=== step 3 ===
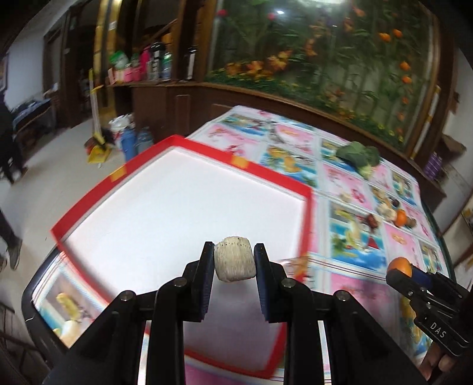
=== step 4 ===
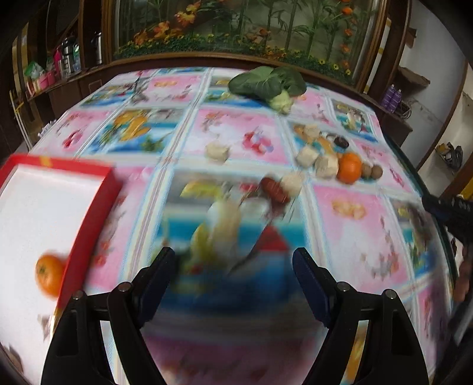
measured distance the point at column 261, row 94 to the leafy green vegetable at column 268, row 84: 2.3 centimetres
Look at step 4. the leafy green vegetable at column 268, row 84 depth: 25.6 centimetres
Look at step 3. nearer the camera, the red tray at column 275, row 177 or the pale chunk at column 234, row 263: the pale chunk
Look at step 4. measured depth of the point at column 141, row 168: 16.3 centimetres
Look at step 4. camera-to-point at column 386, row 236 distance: 15.2 centimetres
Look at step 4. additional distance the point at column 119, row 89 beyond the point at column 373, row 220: 13.4 centimetres
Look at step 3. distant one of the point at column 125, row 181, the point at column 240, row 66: the point at column 240, row 66
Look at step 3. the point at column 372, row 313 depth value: 14.5 centimetres
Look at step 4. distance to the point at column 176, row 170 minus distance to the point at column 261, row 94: -10.6 centimetres
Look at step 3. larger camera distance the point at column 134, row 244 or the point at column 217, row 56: the point at column 217, row 56
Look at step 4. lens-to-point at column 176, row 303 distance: 9.9 centimetres
